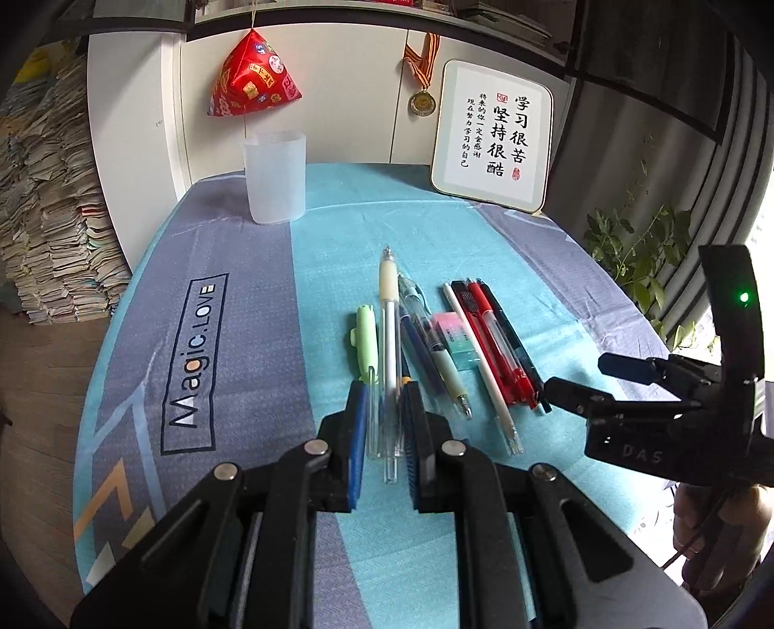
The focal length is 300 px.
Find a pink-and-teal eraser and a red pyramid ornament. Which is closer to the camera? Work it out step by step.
Pink-and-teal eraser: pixel (454, 333), depth ≈ 20.8 cm
Red pyramid ornament: pixel (254, 78), depth ≈ 35.7 cm
Comparison: 20.8 < 35.7
Closer to the camera: pink-and-teal eraser
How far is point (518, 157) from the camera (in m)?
0.387
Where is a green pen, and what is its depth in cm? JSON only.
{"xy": [365, 333], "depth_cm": 19.8}
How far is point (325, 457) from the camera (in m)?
0.075
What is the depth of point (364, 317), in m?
0.208
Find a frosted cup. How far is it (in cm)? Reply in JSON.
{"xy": [274, 178], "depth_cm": 27.1}
